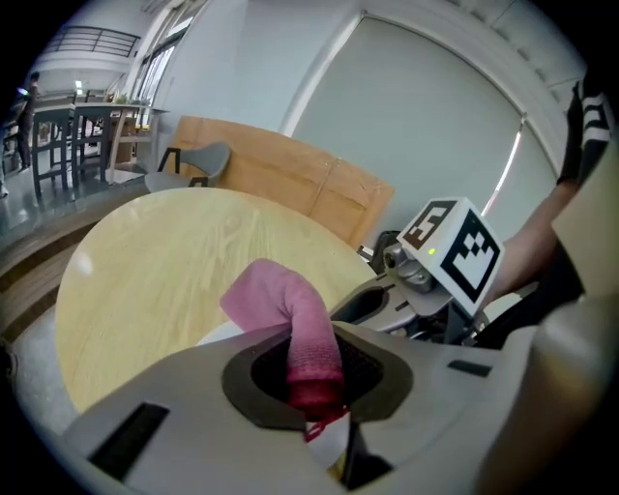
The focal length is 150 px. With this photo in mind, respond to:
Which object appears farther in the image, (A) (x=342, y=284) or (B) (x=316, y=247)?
(B) (x=316, y=247)

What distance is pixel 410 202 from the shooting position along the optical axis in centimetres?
97.0

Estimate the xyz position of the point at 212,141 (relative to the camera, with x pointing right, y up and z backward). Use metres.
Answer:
(-0.808, 0.873, -0.899)

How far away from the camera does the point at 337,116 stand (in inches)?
33.25

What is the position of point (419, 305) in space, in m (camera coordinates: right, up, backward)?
(0.081, -0.043, -0.090)

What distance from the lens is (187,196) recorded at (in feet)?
0.883

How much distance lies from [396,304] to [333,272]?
0.631 feet

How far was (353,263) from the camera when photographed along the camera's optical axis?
38.1 centimetres

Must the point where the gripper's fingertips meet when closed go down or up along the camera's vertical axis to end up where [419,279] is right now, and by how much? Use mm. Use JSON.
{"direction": "up", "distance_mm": 28}

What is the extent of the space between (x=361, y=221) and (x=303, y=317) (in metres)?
0.907

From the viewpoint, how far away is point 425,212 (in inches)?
4.85

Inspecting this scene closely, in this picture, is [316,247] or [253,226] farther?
[316,247]

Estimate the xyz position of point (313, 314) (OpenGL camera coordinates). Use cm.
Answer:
(0.2, -4.2, -8.6)

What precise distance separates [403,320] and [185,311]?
0.654ft

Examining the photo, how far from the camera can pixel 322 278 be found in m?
0.266

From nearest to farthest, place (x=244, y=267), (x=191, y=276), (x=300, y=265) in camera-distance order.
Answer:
(x=191, y=276)
(x=244, y=267)
(x=300, y=265)

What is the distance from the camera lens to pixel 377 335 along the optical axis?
0.072m

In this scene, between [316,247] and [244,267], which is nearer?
[244,267]

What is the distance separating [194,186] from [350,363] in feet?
3.507

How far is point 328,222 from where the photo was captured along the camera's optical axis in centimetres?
95.0

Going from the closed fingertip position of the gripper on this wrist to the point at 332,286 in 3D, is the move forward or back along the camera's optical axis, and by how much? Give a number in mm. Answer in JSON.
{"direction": "forward", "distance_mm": 151}

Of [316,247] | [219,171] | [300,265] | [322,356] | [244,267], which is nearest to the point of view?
[322,356]

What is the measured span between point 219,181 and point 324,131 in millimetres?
906

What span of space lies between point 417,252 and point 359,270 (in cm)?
27.3

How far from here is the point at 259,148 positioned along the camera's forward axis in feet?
2.831

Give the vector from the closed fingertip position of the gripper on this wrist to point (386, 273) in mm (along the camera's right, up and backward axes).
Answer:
(84, 22, -56)

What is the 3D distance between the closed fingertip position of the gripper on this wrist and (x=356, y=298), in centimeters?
7.7
